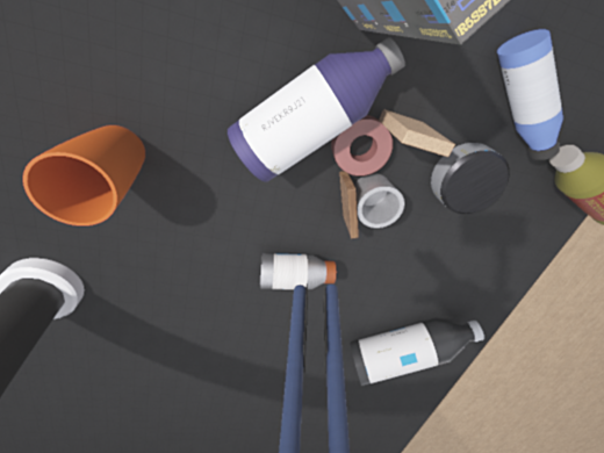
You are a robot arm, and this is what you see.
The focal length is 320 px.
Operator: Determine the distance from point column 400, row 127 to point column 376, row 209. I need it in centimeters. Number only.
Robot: 12.9
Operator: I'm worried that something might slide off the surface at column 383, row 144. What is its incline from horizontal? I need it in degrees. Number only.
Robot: 1
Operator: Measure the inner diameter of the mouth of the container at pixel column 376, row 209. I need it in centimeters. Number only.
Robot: 4.5
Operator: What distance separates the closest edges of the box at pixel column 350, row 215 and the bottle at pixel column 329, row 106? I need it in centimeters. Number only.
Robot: 5.6
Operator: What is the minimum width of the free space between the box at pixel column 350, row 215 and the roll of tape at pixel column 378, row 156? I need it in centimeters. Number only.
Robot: 0.4
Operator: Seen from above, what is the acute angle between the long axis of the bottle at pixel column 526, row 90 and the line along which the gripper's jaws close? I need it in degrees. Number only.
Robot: 59
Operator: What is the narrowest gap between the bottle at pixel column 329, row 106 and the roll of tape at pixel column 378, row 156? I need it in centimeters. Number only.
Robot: 0.8
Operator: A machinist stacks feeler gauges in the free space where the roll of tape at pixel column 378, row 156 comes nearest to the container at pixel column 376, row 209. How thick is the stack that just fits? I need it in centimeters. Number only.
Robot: 0.9
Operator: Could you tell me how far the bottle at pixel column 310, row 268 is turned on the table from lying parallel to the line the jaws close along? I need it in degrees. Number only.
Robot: 7
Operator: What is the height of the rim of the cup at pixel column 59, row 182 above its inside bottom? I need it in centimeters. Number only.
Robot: 9.3
